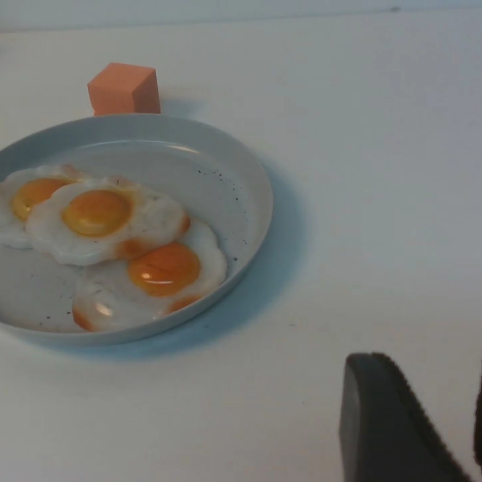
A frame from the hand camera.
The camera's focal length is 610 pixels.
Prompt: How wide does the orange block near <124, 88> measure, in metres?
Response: 0.047 m

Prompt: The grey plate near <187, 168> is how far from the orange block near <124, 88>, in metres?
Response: 0.069 m

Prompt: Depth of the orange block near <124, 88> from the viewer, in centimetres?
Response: 39.6 cm

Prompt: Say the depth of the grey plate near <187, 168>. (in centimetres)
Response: 38.0 cm

